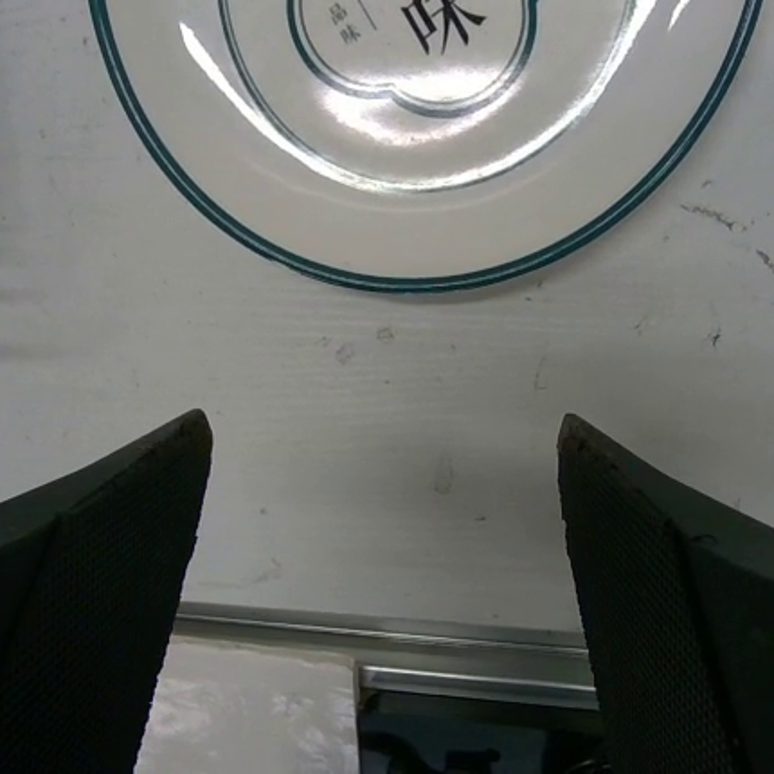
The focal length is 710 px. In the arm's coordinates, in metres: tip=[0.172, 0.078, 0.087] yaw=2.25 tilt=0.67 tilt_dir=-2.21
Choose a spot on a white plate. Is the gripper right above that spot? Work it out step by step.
White plate: pixel (404, 99)
Where the gripper would land: (438, 346)
Error right in the image: about -0.010 m
Error up in the image: about 0.074 m
Image right, in the arm's axes = (cos(yaw), sin(yaw)) = (cos(2.25), sin(2.25)) = (-0.628, 0.778)
Image up, in the arm's axes = (-sin(yaw), cos(yaw)) = (-0.778, -0.628)
Move = error right * image right + error up * image up = -0.010 * (-0.628, 0.778) + 0.074 * (-0.778, -0.628) = (-0.051, -0.054) m
Goal = tip + move = (0.172, 0.078) + (-0.051, -0.054) = (0.121, 0.024) m
Distance to move = sqrt((-0.051)^2 + (-0.054)^2) = 0.074 m
Lined up (within 0.02 m)? 0.074 >= 0.02, so no
